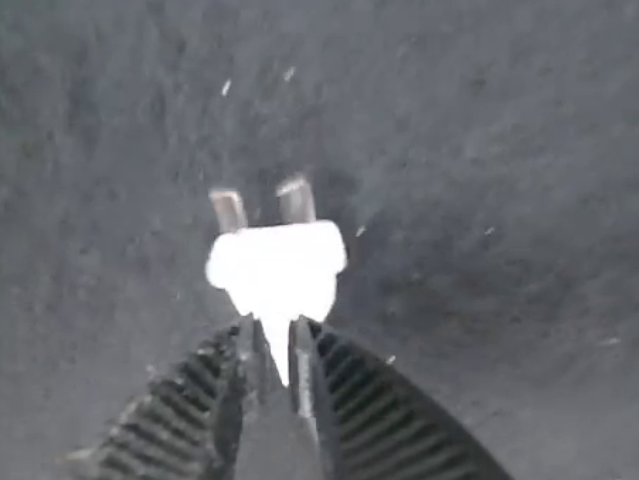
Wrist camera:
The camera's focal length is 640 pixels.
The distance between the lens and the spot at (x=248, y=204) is 12cm.
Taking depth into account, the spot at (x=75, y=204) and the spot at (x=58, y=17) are 4cm apart.
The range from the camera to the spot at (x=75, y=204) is 13cm.
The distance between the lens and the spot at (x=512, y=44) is 11cm.
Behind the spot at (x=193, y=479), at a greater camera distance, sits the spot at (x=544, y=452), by 6cm.
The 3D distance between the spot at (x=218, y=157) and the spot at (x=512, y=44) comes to 5cm.
